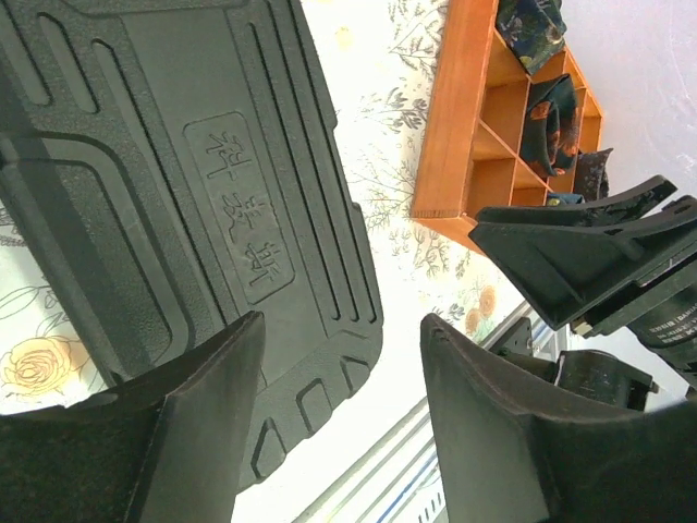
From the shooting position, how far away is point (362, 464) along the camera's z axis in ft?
1.15

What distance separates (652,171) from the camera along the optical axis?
0.59 metres

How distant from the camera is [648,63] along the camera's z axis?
0.55 metres

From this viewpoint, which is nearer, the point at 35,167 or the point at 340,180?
the point at 35,167

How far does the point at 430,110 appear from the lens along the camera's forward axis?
38.3 centimetres

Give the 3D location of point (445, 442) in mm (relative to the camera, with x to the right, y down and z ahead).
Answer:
(24, 45, 109)

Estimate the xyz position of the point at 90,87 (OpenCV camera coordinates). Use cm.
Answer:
(-8.6, -6.0, 13.9)

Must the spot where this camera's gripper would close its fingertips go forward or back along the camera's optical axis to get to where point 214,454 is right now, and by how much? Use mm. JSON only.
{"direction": "back", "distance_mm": 57}

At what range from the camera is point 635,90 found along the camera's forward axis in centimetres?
56.8

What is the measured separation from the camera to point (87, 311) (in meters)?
0.14

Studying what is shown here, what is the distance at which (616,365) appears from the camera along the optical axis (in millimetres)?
404

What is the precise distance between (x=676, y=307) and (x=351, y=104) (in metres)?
0.25

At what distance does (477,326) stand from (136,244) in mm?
400

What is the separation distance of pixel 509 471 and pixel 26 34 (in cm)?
17.0

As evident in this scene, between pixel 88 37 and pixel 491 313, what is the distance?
1.514 ft

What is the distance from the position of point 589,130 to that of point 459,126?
0.36m

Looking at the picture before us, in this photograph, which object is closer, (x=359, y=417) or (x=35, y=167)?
(x=35, y=167)

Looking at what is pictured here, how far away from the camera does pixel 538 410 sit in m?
0.07

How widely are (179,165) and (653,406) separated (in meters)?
0.45

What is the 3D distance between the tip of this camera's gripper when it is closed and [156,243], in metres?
0.07

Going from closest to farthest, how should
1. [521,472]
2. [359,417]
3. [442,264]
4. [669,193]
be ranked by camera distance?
[521,472] < [669,193] < [359,417] < [442,264]

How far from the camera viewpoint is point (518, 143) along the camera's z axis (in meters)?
0.41

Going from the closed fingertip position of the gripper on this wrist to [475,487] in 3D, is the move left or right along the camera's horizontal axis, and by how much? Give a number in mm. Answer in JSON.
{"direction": "right", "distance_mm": 29}

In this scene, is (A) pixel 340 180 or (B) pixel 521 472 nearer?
(B) pixel 521 472

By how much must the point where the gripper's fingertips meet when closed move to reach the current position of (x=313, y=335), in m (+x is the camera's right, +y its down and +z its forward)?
(-0.016, 0.016, 0.069)

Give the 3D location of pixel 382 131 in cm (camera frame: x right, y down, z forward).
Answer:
(2.5, -11.0, 34.1)

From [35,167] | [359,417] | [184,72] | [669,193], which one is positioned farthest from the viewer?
[359,417]
